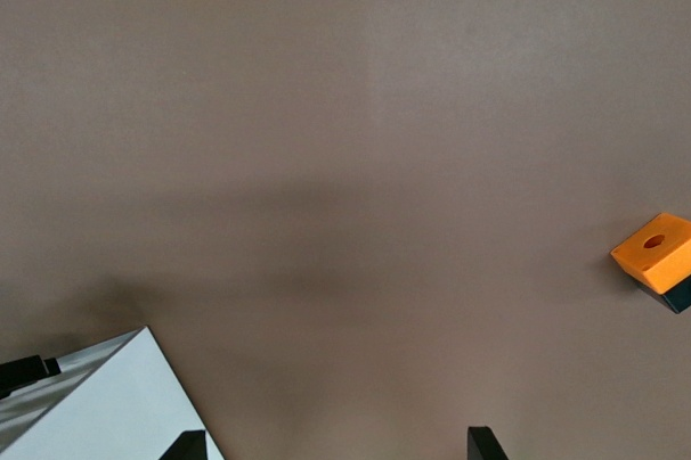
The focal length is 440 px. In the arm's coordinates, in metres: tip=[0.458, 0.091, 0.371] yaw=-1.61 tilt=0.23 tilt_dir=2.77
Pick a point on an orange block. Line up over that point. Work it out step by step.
Orange block: pixel (673, 245)
Spot straight below the gripper: (378, 220)
Gap right in the image ≈ 0.304 m
Gap up in the image ≈ -0.013 m
Image right, in the arm's axes = (cos(yaw), sin(yaw)) = (cos(-1.61), sin(-1.61)) = (-0.039, -0.999)
Image up, in the arm's axes = (-sin(yaw), cos(yaw)) = (0.999, -0.039)
Move = gap right × image right + gap up × image up = 0.304 × (-0.039, -0.999) + (-0.013) × (0.999, -0.039) = (-0.025, -0.303) m
New position = tip + move = (0.458, 0.091) + (-0.025, -0.303) = (0.433, -0.212) m
Distance to move = √((-0.025)² + (-0.303)²) = 0.304 m
Already lined up (within 0.02 m)? 0.304 ≥ 0.02, so no
